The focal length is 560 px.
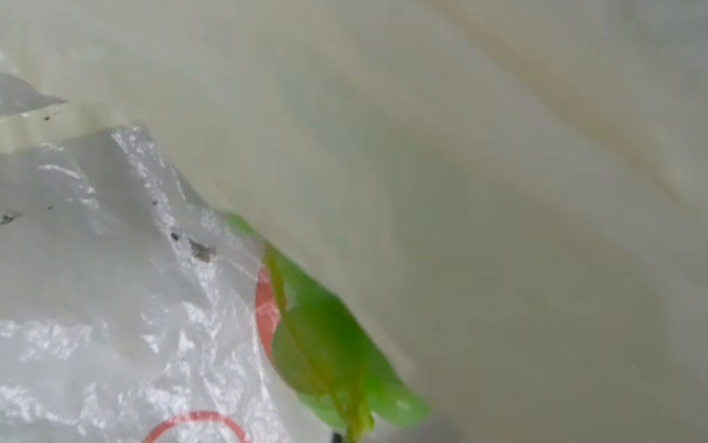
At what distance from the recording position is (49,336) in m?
0.14

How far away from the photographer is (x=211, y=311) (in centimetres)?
15.3

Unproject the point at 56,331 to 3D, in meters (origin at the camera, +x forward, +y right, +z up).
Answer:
(0.140, -0.078, -0.027)

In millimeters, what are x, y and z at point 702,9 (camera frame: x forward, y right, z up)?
(190, 107, 63)

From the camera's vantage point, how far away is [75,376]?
0.470 ft

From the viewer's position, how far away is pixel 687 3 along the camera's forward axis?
187mm

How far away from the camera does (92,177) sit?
0.449ft

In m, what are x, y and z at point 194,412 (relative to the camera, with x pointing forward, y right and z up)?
(0.155, -0.045, -0.049)

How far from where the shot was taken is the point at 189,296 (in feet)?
0.49

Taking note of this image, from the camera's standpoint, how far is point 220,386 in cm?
15.7

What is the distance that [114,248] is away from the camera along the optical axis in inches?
5.57

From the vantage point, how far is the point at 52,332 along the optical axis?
0.458 ft
